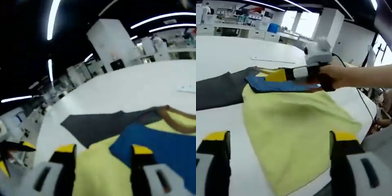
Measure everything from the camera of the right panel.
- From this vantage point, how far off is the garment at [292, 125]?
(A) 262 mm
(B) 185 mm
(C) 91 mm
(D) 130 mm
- (A)
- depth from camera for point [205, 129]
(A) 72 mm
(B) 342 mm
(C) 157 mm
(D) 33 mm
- (C)
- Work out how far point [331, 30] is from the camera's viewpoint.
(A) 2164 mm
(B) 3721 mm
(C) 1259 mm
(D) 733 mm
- (B)
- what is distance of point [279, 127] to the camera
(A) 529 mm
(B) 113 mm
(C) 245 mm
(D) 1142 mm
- (C)
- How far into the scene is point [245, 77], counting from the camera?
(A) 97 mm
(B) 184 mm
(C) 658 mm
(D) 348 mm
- (D)
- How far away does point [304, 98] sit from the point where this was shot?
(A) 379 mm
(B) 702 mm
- (A)
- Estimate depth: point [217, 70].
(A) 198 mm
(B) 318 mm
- (B)
